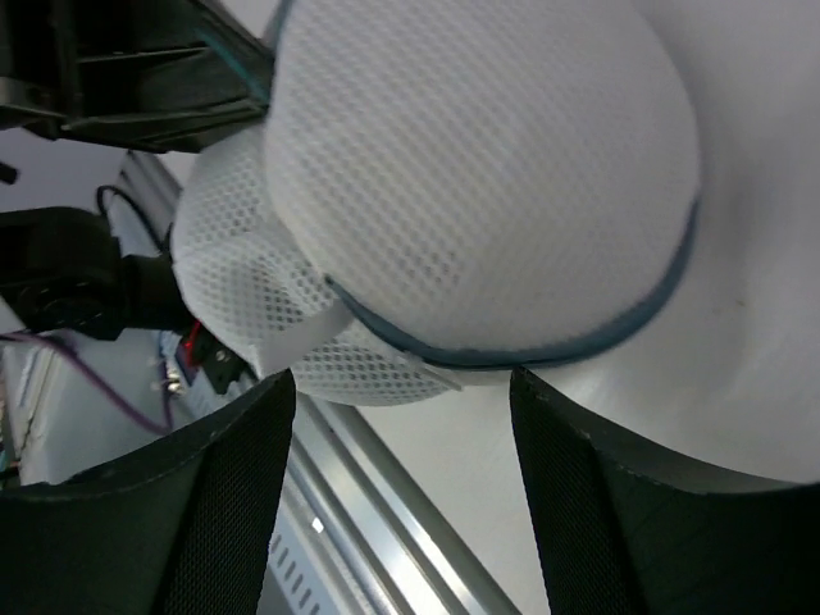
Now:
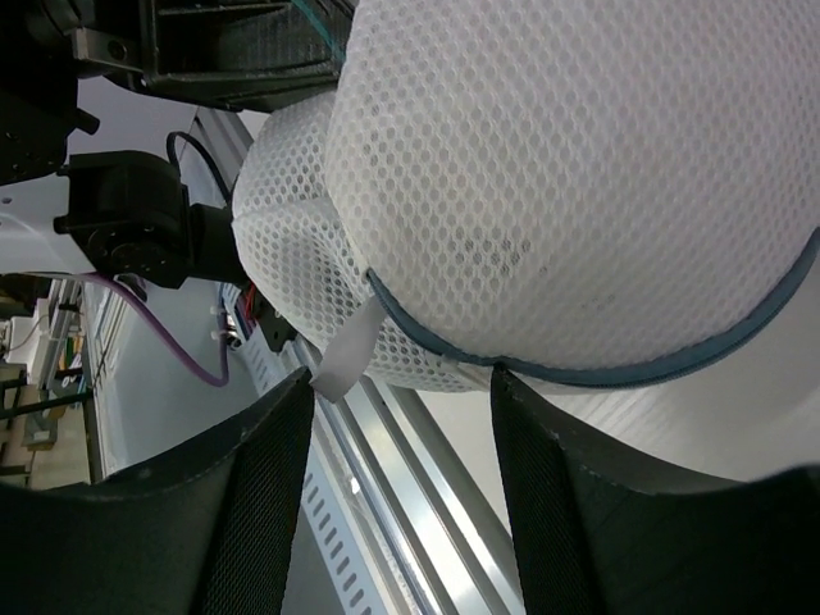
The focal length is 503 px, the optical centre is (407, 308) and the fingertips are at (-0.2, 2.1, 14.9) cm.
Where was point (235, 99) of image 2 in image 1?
[160, 139]
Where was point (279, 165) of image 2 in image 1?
[218, 203]
